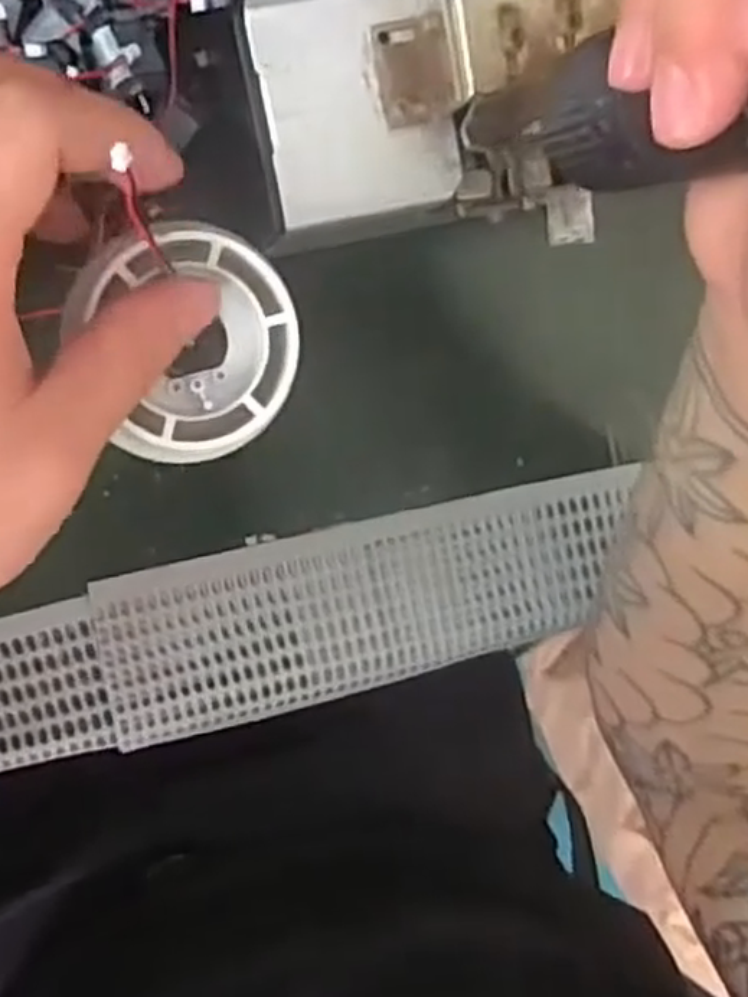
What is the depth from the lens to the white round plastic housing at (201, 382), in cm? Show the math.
Edges: (180, 219), (180, 465)
True size parallel to the image plane ≈ 6.2 cm
Size in pixels = 465 - 219 = 246 px
Focal length ≈ 1010 px
Depth = focal length · true size / size in pixels = 1010 · 6.2 / 246 = 25.5 cm
